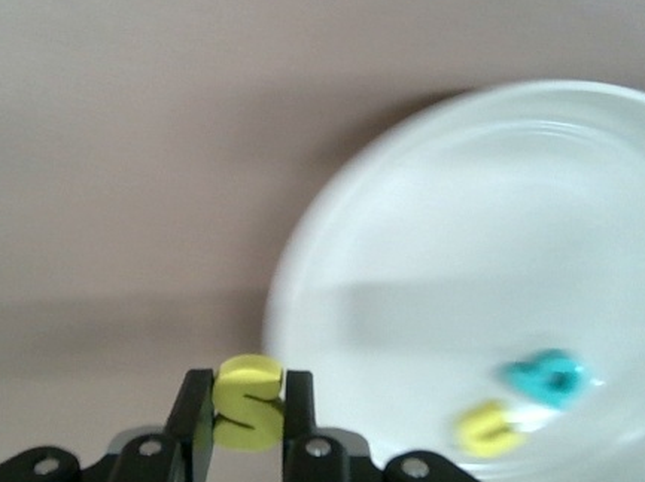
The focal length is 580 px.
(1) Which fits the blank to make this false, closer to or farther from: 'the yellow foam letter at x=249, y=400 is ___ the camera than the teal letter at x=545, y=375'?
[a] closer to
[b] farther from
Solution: b
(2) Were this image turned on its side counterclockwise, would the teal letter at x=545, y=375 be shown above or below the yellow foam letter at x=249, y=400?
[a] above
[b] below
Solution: a
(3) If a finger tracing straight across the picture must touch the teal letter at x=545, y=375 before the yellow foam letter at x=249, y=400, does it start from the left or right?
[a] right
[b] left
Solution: a
